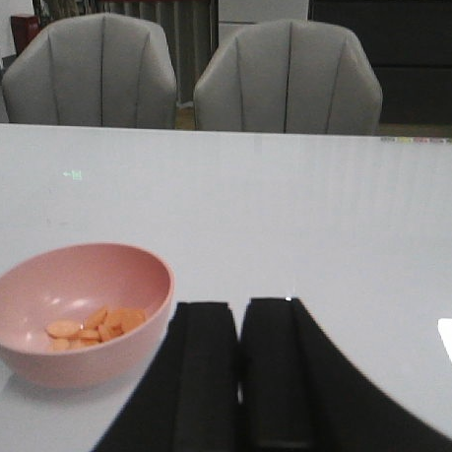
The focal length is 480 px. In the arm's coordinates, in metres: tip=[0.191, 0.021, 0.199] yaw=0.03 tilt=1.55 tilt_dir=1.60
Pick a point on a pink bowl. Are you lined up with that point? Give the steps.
Pink bowl: at (67, 282)
Where the gripper would land, going straight down: (240, 337)
Error right in the picture ≈ -0.145 m
Error up in the picture ≈ 0.255 m
Picture right, in the arm's axes = (cos(yaw), sin(yaw)) = (cos(0.03), sin(0.03)) = (1.000, 0.030)
Picture up, in the arm's axes = (-sin(yaw), cos(yaw)) = (-0.030, 1.000)
Move = error right * picture right + error up * picture up = -0.145 * (1.000, 0.030) + 0.255 * (-0.030, 1.000) = (-0.153, 0.251) m
New position = tip + move = (0.191, 0.021) + (-0.153, 0.251) = (0.038, 0.272) m
Length of the move = sqrt((-0.153)^2 + 0.251^2) = 0.294 m
Lined up (within 0.02 m)? 0.294 >= 0.02, so no
